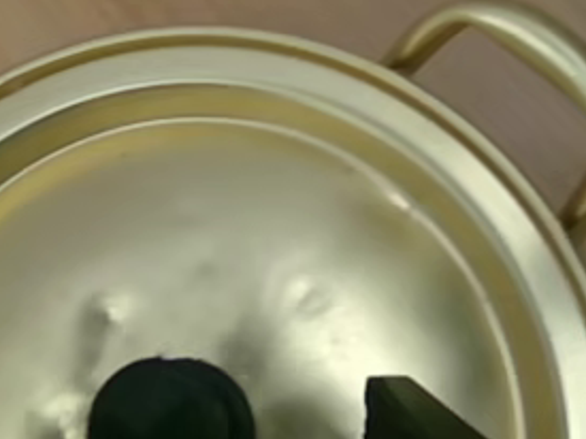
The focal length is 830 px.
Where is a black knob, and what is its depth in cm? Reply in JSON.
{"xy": [169, 431], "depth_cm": 13.9}
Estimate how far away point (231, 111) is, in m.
0.188
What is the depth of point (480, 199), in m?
0.173
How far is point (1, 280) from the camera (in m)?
0.181
